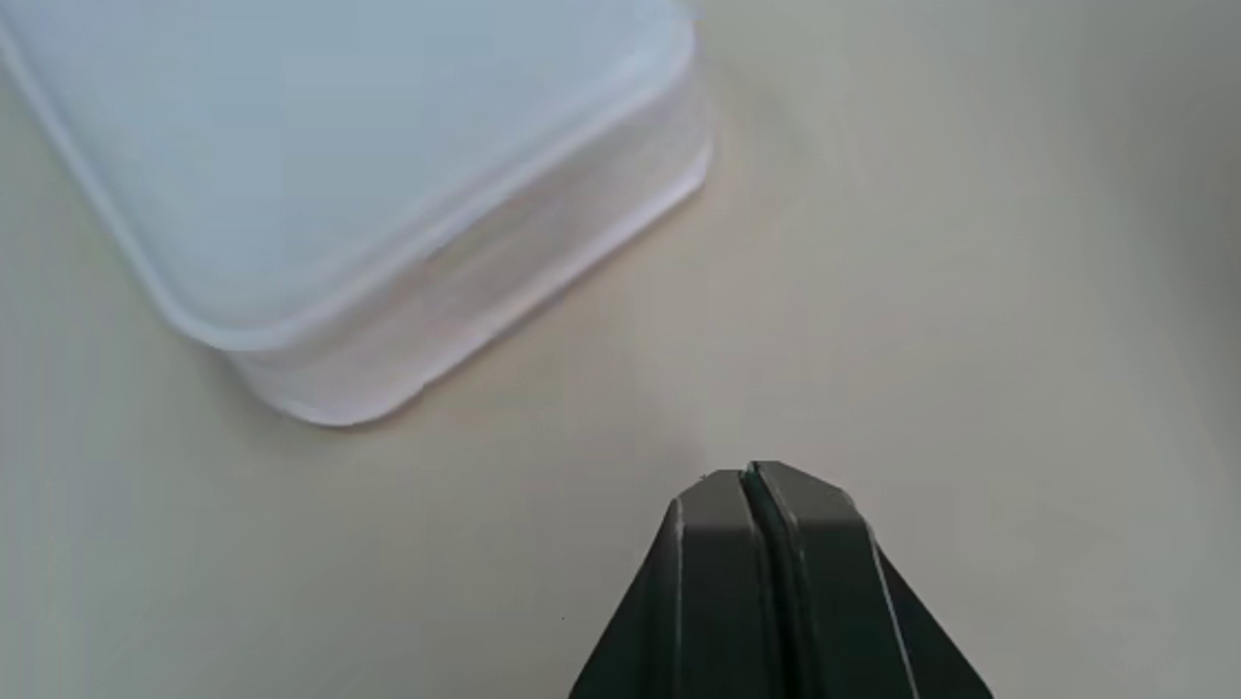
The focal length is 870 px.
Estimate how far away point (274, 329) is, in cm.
10.9
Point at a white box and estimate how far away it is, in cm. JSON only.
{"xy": [424, 195], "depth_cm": 11.2}
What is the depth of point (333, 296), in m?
0.110
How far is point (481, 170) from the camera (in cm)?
11.3
